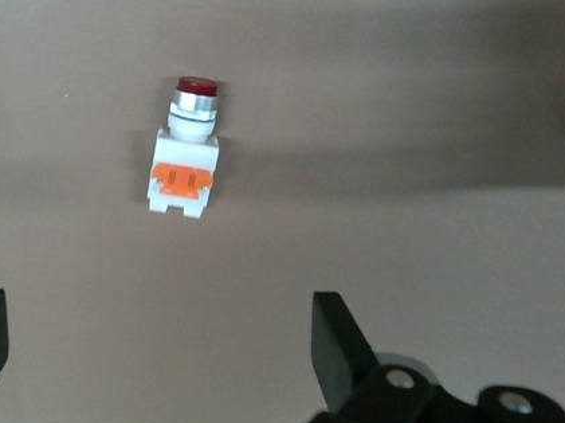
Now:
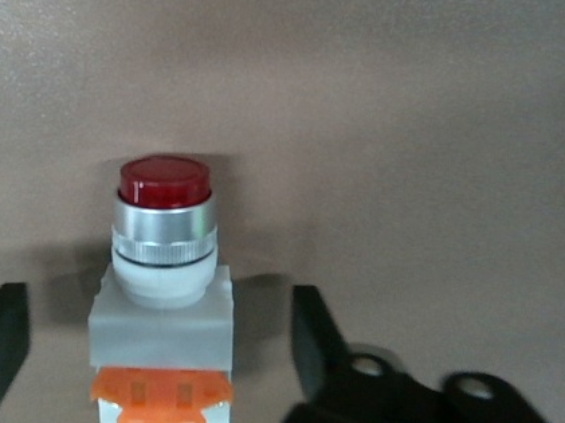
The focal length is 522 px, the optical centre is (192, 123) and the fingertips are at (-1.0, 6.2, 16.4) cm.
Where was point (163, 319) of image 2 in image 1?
[188, 144]
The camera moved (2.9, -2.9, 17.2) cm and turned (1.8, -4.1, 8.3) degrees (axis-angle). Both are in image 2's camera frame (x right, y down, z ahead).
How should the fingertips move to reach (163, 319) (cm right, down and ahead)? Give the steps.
Same point in image 1: (188, 144)
Lens distortion: small
Without the rotation = (188, 144) rotated by (-1.8, 4.1, -8.3) degrees = (230, 158)
Parallax in y = 158 − 319 = -161 px
Pixels from centre = 158 − 123 = 35 px
Depth = (focal length × move down − pixels from centre × move ahead) / parallax = (522 × (-2.9) − 35 × 17.2) / (-161) = (-1513.8 − 602) / (-161) = -2115.8 / (-161) = 13.1 cm
Right of the camera = (x − centre x) × depth / focal length = (163 − 192) × 13.1 / 522 = -0.7 cm
Down from the camera = (y − centre y) × depth / focal length = (319 − 123) × 13.1 / 522 = 4.9 cm
From the fingertips = (right, down, depth) − fingertips = (-0.7, 4.9, 13.1) − (-1.0, 6.2, 16.4) = (0.3, -1.3, -3.3) cm
Between the fingers? maybe
